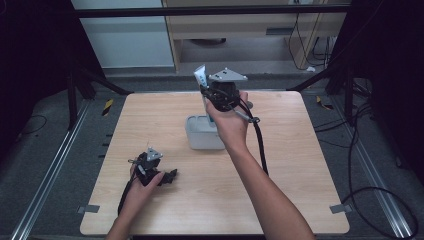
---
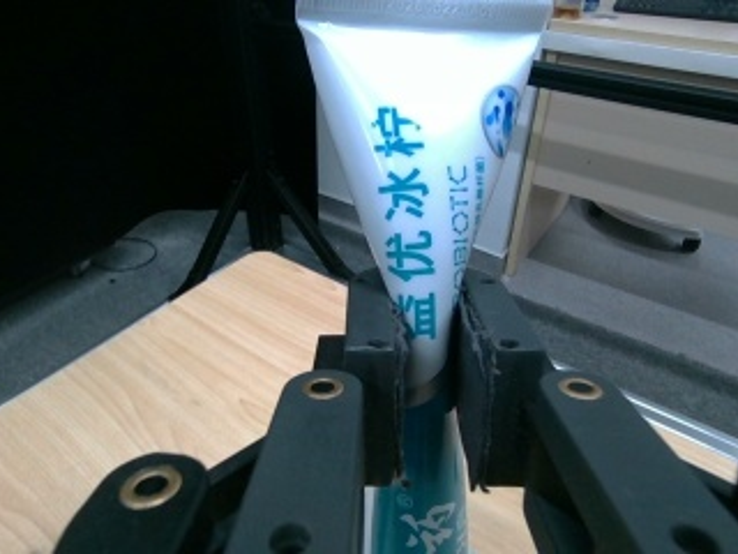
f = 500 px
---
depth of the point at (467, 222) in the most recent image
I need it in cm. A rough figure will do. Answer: 9
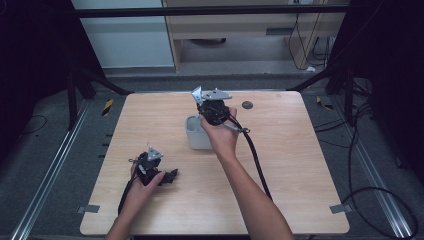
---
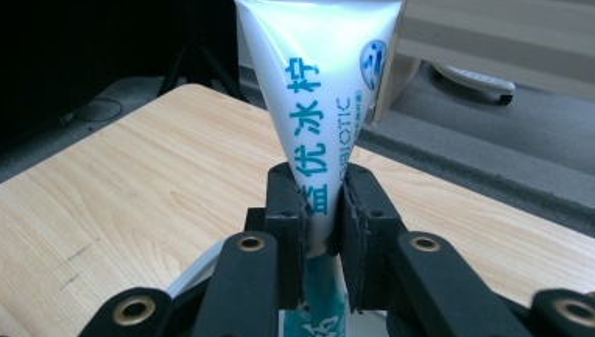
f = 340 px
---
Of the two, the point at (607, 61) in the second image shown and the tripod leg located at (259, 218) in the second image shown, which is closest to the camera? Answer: point at (607, 61) in the second image shown
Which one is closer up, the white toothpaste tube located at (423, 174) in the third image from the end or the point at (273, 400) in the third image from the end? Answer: white toothpaste tube located at (423, 174) in the third image from the end
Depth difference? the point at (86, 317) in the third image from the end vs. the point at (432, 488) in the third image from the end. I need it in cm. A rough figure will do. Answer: 134
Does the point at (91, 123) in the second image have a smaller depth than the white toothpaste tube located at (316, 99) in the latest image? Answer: No
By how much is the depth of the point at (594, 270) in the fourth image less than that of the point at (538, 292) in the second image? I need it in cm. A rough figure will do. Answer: 121
